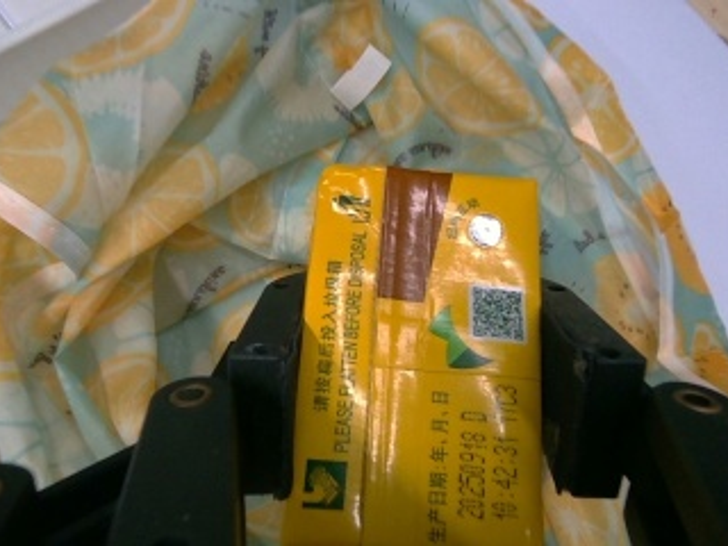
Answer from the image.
Depth of the yellow carton at x=426, y=376 from the viewer? A rough figure will do. Reply in plain English.

The depth is 8 centimeters.

Along the viewing direction, how far away is the surface at x=535, y=428? A rough figure will do. Reply in plain English.

It's about 8 centimeters away.

Of the surface at x=5, y=321 and the surface at x=654, y=478, which lies nearer to the camera? Reply in plain English.

The surface at x=654, y=478, I think.

depth from camera for the surface at x=308, y=324
A rough figure will do. Reply in plain English.

Approximately 8 centimeters.

Estimate depth: the surface at x=167, y=326. A rough figure will do. Reply in plain English.

About 18 centimeters.

What's the range from the camera to the surface at x=640, y=396? A rough figure will do. Reply in plain English.

Roughly 7 centimeters.

